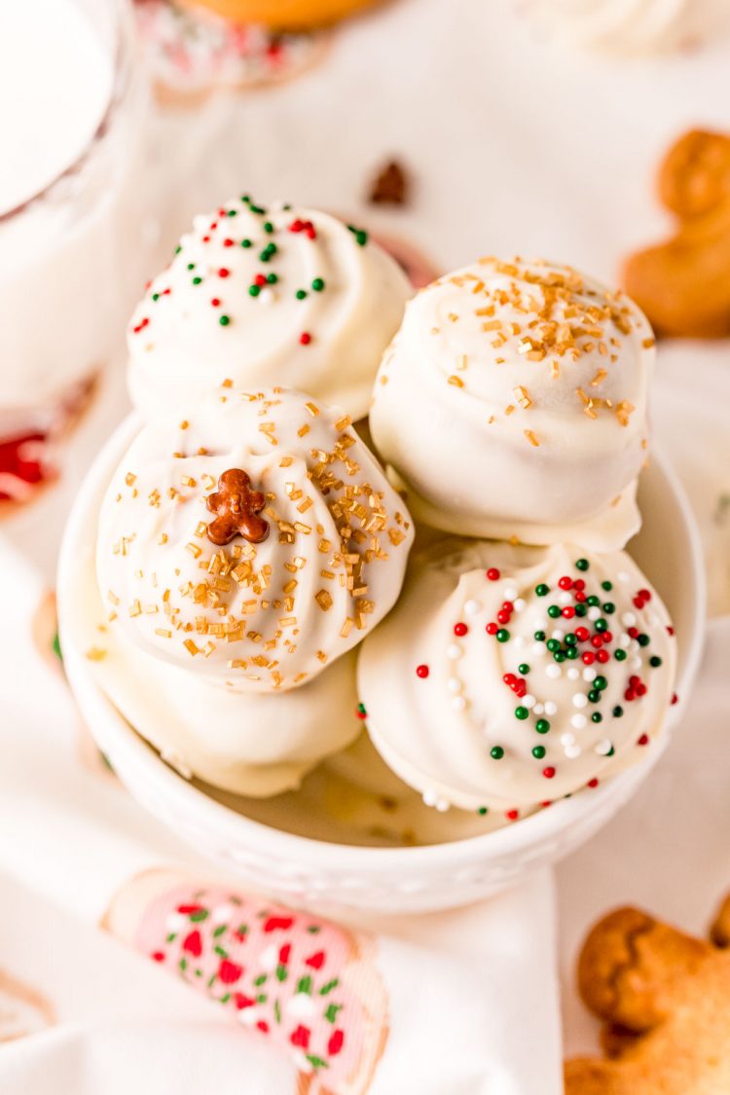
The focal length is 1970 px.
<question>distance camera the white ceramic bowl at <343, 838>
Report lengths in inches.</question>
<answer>The estimated depth of the white ceramic bowl at <343, 838> from the camera is 12 inches.</answer>
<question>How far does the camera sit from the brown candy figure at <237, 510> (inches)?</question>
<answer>From where the picture was taken, the brown candy figure at <237, 510> is about 10 inches away.</answer>
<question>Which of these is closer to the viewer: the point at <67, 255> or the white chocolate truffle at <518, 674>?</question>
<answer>Looking at the point at <67, 255> and the white chocolate truffle at <518, 674>, what sits nearer the lens is the white chocolate truffle at <518, 674>.</answer>
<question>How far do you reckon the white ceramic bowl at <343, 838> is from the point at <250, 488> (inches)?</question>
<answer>From the white ceramic bowl at <343, 838> to the point at <250, 488> it is 3 inches.</answer>
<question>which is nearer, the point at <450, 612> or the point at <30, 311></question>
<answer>Between the point at <30, 311> and the point at <450, 612>, the nearer to the camera turns out to be the point at <450, 612>.</answer>
